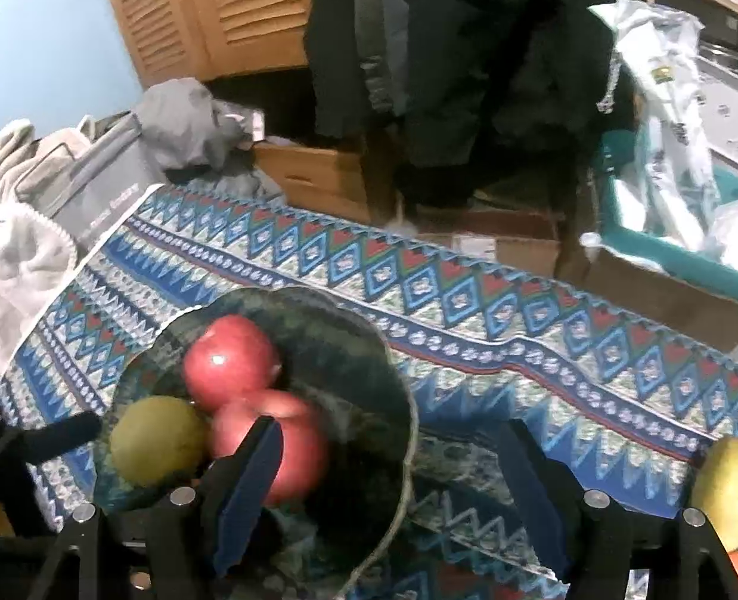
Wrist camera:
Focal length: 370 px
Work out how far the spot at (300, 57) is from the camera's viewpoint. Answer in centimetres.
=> 59.8 centimetres
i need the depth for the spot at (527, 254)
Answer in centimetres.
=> 61.5 centimetres
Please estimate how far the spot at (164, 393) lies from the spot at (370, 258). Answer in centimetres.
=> 21.5 centimetres
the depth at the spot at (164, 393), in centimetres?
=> 26.9 centimetres
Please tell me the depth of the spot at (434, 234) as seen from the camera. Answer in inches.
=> 25.6 inches
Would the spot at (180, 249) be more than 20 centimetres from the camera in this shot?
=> Yes
